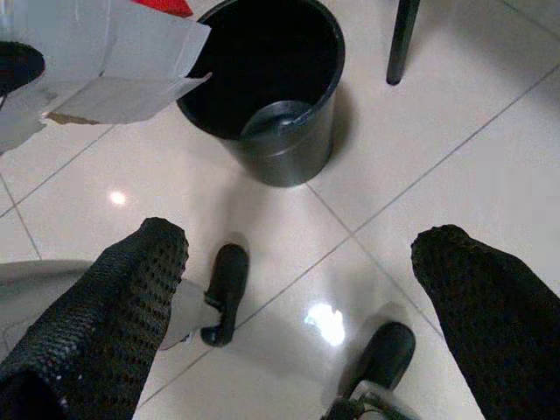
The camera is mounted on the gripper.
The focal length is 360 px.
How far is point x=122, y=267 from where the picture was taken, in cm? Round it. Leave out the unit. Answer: 7
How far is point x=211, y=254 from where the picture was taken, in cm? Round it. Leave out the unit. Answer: 68
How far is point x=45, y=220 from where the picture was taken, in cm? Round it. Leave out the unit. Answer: 77
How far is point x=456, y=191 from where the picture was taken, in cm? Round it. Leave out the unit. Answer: 62
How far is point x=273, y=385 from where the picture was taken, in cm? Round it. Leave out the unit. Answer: 61
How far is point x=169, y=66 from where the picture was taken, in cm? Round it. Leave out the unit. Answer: 36
